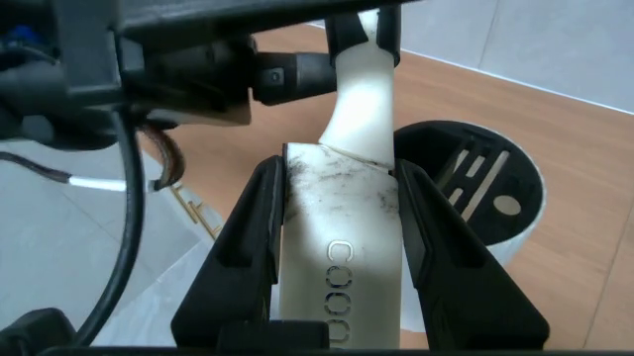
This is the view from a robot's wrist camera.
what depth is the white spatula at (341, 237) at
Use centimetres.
11.9 cm
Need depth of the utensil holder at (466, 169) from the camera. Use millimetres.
283 mm
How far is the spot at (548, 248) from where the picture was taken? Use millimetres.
420 mm
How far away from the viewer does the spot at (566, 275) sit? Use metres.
0.394 m
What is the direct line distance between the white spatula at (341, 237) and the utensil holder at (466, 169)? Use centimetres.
20.8 cm
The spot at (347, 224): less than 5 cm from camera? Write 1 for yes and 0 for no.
0
